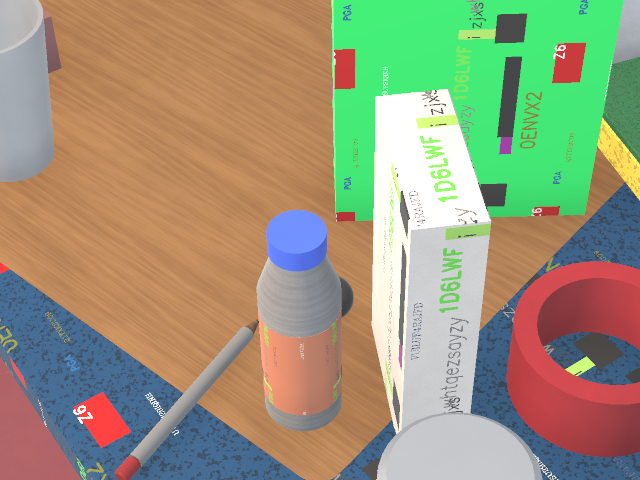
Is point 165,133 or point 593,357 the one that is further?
point 165,133

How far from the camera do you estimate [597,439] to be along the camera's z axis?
2.354 feet

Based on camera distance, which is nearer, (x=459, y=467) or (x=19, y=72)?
(x=459, y=467)

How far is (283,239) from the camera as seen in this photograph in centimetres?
65.5

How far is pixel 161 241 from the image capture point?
2.776ft

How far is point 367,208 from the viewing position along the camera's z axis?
84.7cm

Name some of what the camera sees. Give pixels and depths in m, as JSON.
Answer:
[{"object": "pen", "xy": [185, 403], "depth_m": 0.747}, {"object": "box", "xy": [426, 256], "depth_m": 0.615}]

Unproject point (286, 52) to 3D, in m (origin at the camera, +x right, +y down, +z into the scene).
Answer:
(-0.025, -0.137, 0.976)

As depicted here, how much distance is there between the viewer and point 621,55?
3.065ft

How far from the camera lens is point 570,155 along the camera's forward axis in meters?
0.82

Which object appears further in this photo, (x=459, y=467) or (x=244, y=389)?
(x=244, y=389)

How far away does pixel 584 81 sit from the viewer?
2.542ft

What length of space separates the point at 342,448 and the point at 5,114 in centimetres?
30.4

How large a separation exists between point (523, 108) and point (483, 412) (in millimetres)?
182

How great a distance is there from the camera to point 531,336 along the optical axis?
28.58 inches

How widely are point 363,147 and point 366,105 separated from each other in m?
0.03

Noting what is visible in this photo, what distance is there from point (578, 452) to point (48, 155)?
401 mm

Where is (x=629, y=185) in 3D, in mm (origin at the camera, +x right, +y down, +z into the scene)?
(202, -36, 869)
